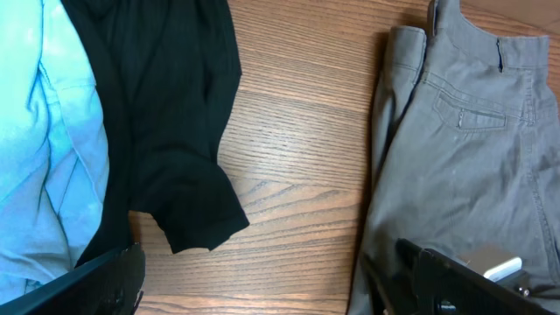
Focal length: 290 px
What offset, measured in the gripper's frame, separates the fingertips from the waistband?
A. right: 12.0 inches / down: 1.4 inches / forward: 12.2 inches
B. right: 12.0 inches / up: 1.4 inches / forward: 12.2 inches
C. left: 12.0 inches / down: 1.4 inches / forward: 12.2 inches
D. left: 12.0 inches / up: 1.4 inches / forward: 12.2 inches
B
Which side would I find the grey shorts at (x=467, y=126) on relative to my fingers, left or right?
A. right
B. left
A
After a 20 inches push forward along its pointing axis, is the end effector still shy of the grey shorts?
A. No
B. Yes
A
